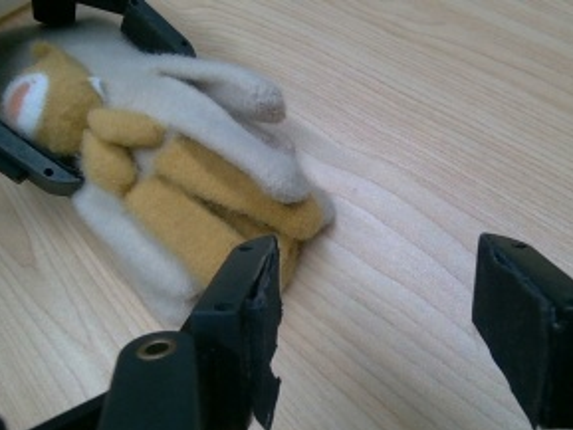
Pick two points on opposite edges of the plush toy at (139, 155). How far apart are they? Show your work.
True size ~ 8.9 cm
Edge pixels: (76, 209), (242, 69)
Apparent size = sqrt((242 - 76)**2 + (209 - 69)**2) = 217 px
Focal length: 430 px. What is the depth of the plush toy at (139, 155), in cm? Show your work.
Depth = focal length * true size / apparent size = 430 * 8.9 / 217 = 17.6 cm
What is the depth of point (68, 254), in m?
0.186
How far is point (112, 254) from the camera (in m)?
0.184
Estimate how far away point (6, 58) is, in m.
0.201
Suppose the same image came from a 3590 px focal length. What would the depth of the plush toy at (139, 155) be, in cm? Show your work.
Depth = focal length * true size / apparent size = 3590 * 8.9 / 217 = 147.2 cm
